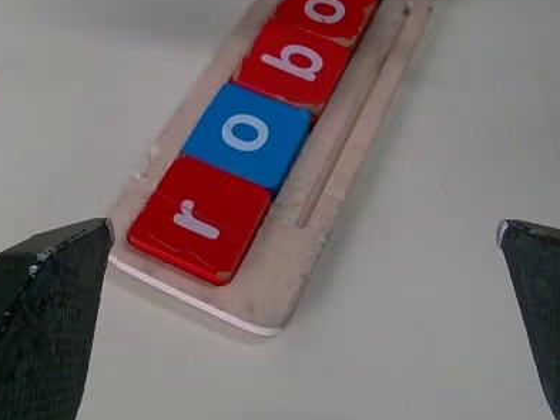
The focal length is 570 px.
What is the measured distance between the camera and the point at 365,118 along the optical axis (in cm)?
19.1

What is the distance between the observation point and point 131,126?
0.183 meters

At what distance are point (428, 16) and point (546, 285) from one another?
0.516 ft

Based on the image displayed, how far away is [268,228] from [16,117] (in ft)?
0.304

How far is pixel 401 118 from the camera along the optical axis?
0.650 ft

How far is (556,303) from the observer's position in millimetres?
87

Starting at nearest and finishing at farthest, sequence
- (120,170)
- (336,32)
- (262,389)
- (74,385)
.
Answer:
(74,385), (262,389), (120,170), (336,32)

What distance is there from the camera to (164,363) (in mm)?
149

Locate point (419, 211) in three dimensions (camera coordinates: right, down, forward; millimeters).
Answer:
(44, 0, 181)

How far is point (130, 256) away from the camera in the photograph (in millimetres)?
156

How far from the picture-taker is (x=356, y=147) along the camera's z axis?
0.185 metres

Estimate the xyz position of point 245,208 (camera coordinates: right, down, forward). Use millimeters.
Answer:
(-10, 0, 162)

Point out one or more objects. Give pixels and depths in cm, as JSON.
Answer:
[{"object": "long narrow pale wooden tray", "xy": [368, 117], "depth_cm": 19.2}]

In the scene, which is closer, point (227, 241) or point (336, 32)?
point (227, 241)

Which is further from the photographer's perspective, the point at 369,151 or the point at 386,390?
the point at 369,151

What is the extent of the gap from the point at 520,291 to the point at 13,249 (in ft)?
0.267

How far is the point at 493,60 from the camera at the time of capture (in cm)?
21.4
